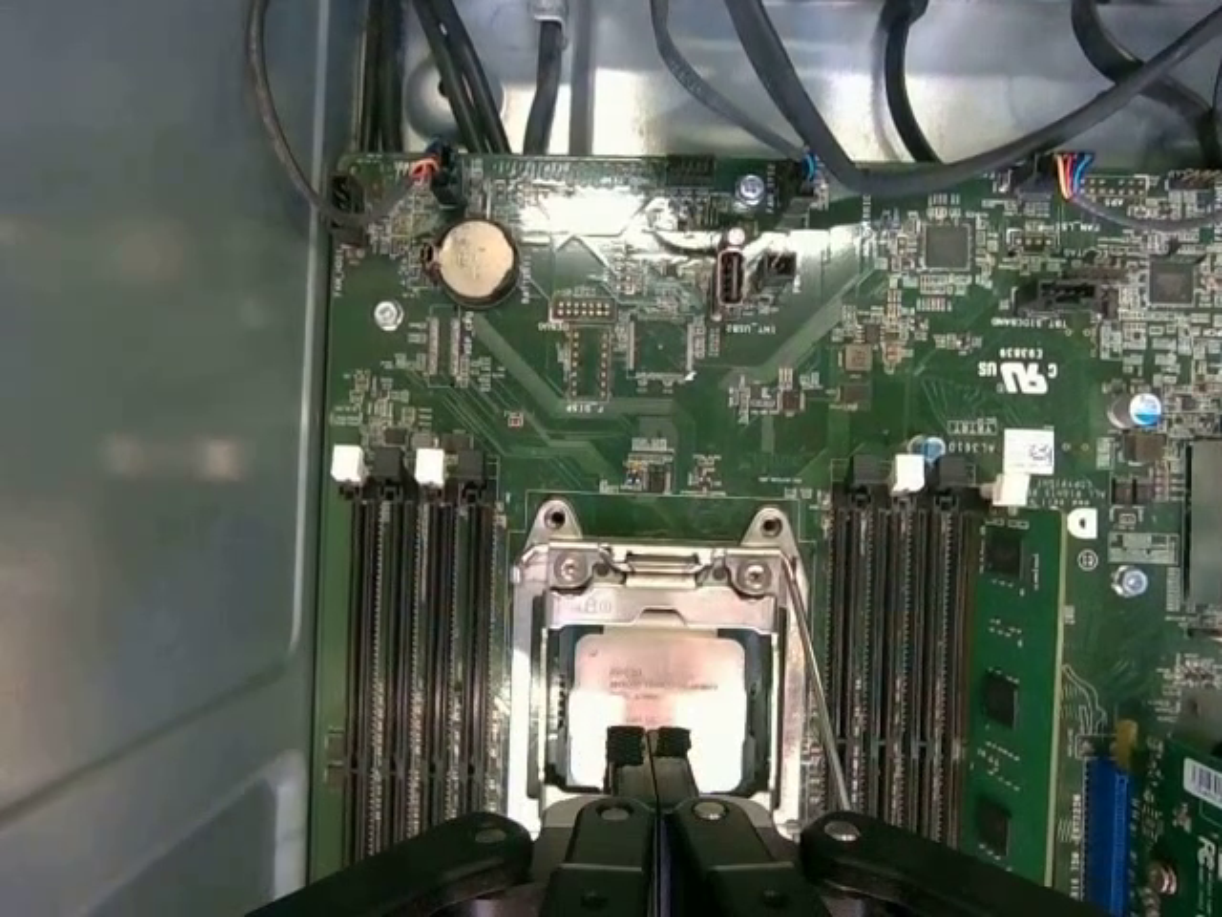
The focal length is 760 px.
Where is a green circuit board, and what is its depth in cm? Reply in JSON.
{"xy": [974, 329], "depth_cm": 19.6}
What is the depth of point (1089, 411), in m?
0.194
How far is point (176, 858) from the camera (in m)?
0.147
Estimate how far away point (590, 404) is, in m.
0.198
